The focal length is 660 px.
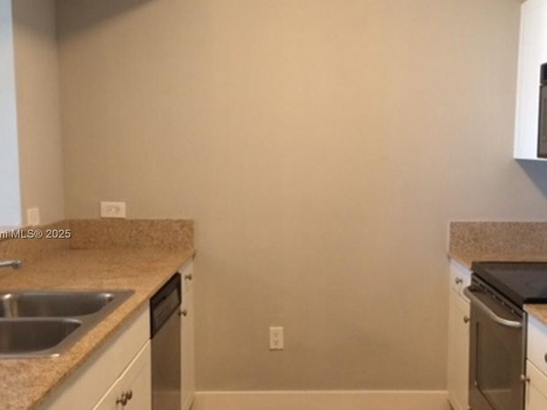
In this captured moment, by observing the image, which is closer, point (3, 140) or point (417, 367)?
point (3, 140)

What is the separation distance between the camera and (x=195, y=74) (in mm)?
3372

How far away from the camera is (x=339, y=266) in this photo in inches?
135

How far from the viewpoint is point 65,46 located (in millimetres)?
3377

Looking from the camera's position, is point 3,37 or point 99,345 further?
point 3,37

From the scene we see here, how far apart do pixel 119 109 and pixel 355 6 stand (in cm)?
129

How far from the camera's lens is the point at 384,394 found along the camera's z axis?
137 inches

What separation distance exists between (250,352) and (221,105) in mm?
1297

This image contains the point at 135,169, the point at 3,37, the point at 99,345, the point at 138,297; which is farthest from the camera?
the point at 135,169

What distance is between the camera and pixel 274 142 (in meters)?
3.38

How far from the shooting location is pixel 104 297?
2335 mm

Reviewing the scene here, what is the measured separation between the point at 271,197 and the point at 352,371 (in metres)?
1.03

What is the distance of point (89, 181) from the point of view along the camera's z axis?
11.3ft

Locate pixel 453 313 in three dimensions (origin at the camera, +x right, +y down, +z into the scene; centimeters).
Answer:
(93, 56, 332)

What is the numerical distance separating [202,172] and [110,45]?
0.76m

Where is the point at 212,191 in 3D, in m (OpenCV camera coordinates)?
(-0.31, -0.07, 3.42)

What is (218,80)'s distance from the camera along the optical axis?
3.37 meters

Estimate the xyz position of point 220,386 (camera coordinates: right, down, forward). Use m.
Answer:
(-0.28, 0.97, 3.52)

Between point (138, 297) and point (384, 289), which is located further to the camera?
point (384, 289)

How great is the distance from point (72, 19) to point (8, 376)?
2.29 m

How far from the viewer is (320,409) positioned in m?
3.48

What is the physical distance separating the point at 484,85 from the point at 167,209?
173 centimetres

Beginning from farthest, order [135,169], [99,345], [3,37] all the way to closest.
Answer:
[135,169] > [3,37] > [99,345]
